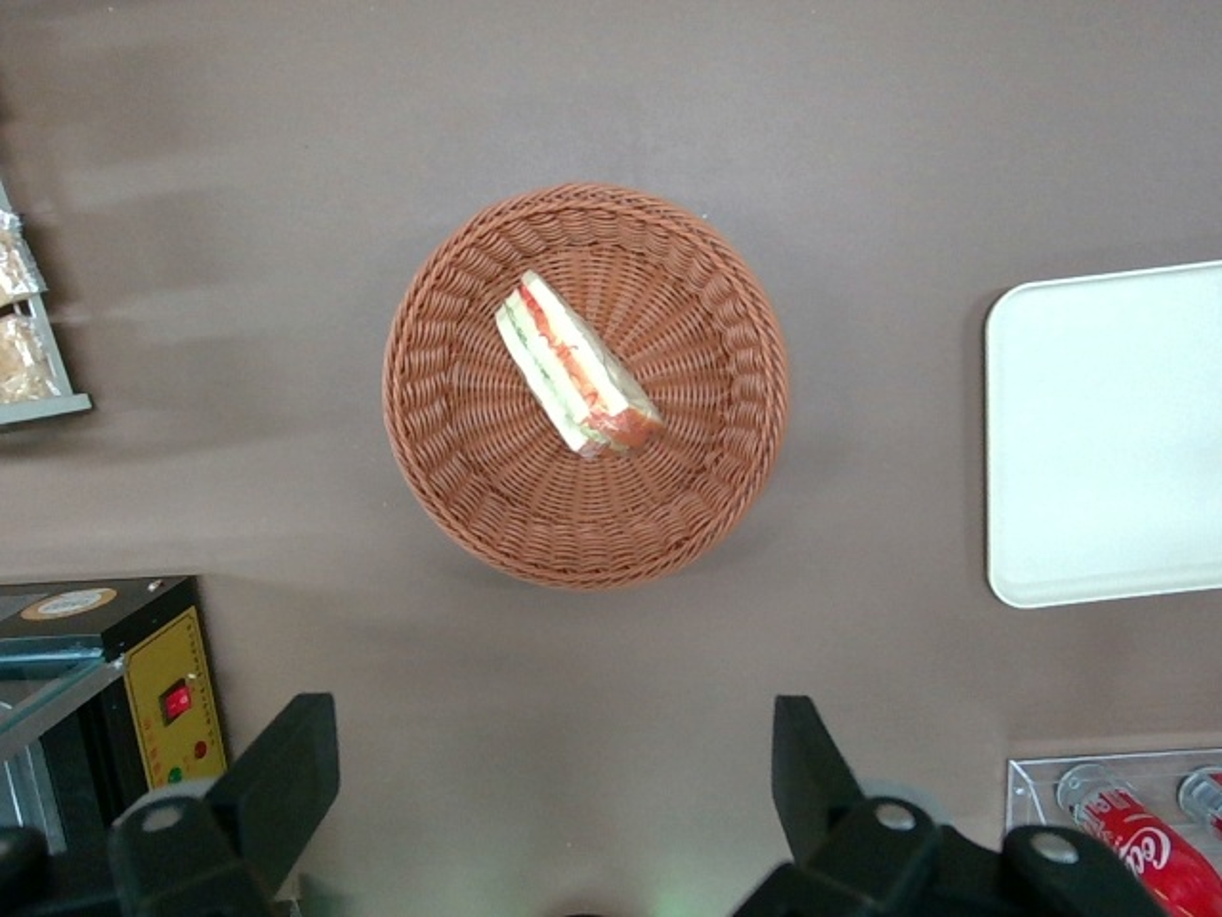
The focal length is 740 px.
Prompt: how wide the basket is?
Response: 0.289 metres

